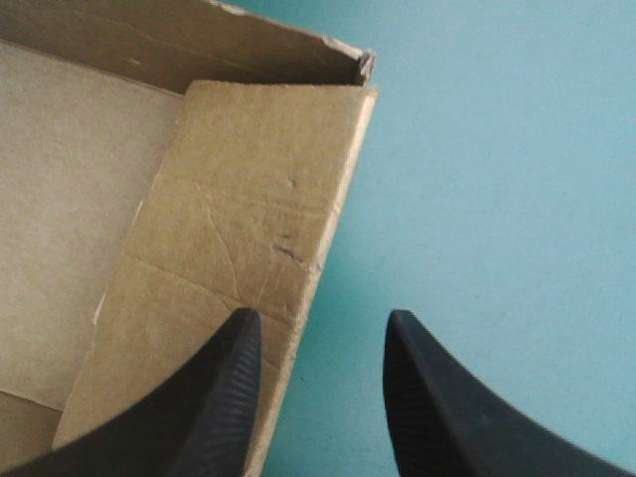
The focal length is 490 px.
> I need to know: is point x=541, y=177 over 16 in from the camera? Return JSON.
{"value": false}
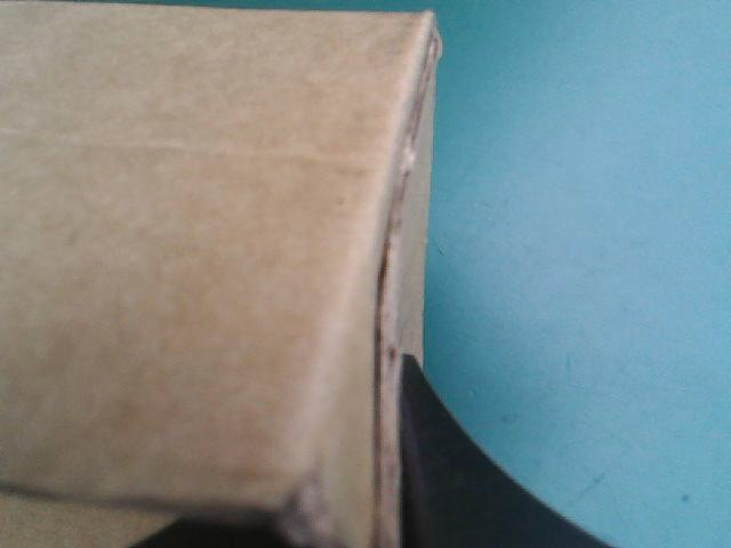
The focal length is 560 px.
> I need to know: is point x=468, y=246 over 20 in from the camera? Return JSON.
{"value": false}
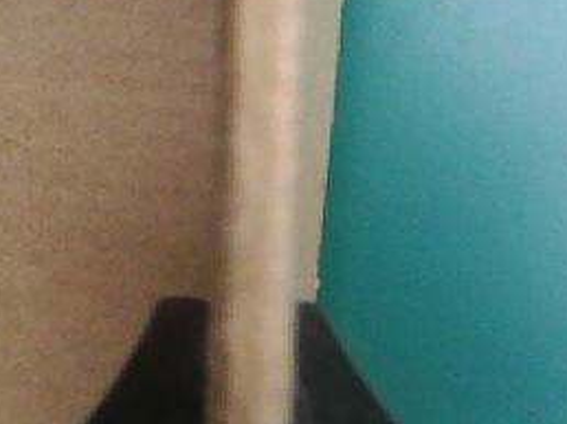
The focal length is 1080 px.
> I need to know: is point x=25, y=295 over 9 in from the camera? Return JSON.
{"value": false}
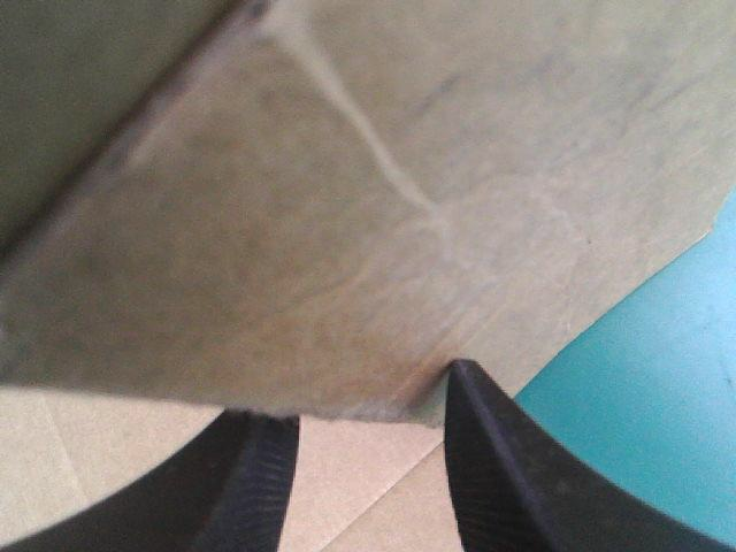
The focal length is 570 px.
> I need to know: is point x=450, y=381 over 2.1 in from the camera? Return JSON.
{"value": true}
